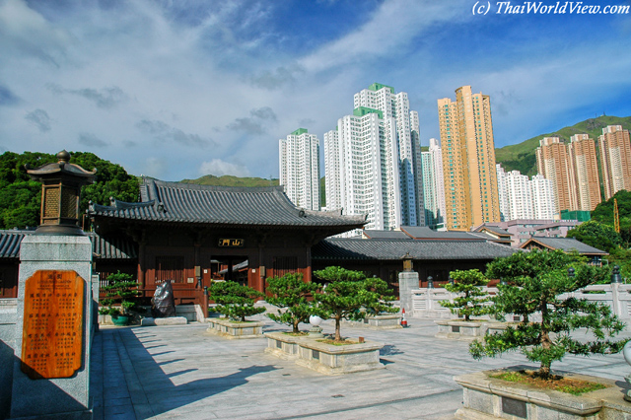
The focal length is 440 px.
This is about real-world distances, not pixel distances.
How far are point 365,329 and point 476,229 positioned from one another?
56405 millimetres

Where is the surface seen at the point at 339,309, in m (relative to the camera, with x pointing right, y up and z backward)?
(0.52, -2.12, -9.45)

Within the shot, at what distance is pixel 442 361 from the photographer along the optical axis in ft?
31.2

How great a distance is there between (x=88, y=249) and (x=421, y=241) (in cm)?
2931

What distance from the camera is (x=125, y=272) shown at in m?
23.7

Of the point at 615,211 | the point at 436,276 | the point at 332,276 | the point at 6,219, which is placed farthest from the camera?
the point at 615,211

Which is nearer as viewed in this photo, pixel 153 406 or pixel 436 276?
pixel 153 406

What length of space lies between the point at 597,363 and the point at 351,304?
504 cm

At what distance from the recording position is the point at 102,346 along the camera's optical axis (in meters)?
12.5

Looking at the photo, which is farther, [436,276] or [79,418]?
[436,276]

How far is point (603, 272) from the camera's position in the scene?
16.8 feet

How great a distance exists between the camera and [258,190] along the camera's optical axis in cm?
3070

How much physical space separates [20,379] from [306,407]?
3.59 metres

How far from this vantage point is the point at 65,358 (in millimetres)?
5461

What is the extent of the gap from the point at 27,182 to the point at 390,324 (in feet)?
129

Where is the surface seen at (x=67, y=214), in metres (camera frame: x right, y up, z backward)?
(-3.59, -0.06, -6.39)

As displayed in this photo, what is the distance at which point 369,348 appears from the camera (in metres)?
8.61

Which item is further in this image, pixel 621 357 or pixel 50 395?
pixel 621 357

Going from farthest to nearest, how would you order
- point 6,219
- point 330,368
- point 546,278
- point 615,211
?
point 615,211, point 6,219, point 330,368, point 546,278

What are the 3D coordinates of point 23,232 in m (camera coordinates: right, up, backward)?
(-15.33, -1.16, -23.14)

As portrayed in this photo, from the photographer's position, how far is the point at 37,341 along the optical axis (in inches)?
212

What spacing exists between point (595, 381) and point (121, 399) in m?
6.54

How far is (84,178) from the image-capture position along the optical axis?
22.6 feet
